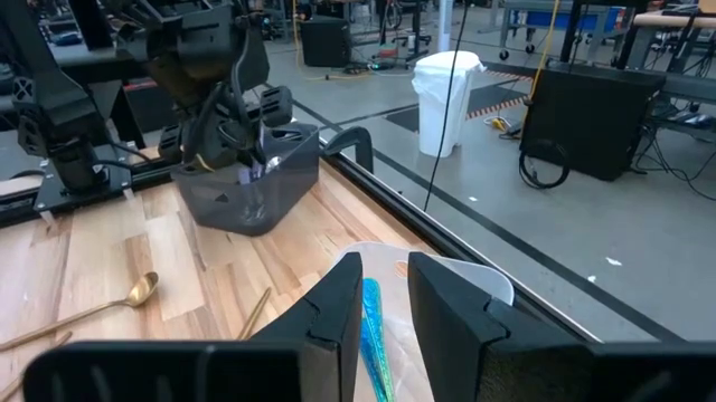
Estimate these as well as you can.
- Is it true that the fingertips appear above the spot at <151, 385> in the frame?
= yes
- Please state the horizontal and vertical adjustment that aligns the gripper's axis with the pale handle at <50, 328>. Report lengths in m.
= left by 0.315; down by 0.187
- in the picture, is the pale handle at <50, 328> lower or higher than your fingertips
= lower
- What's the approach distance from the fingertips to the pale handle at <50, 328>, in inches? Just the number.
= 7.6
